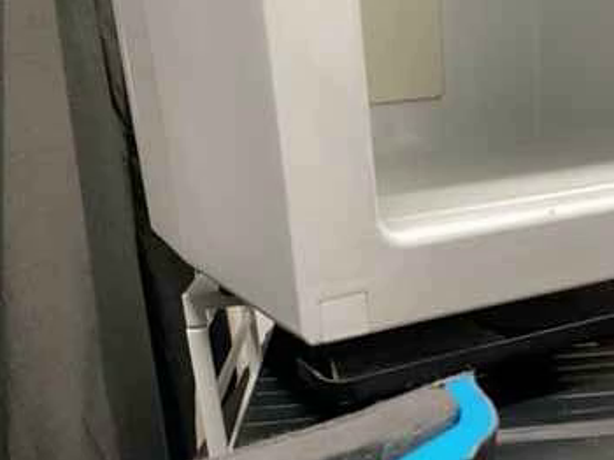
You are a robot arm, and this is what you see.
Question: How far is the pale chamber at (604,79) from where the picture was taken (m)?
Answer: The pale chamber at (604,79) has a depth from the camera of 0.555 m.

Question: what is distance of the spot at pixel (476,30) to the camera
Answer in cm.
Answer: From the lens, the spot at pixel (476,30) is about 60.4 cm away.

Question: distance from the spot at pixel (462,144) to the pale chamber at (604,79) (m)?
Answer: The Euclidean distance from the spot at pixel (462,144) to the pale chamber at (604,79) measures 0.111 m.

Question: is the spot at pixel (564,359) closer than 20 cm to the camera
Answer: No.

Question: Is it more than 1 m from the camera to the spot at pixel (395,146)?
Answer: No.

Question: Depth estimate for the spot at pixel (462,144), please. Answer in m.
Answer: From the viewpoint of this photo, the spot at pixel (462,144) is 0.606 m away.

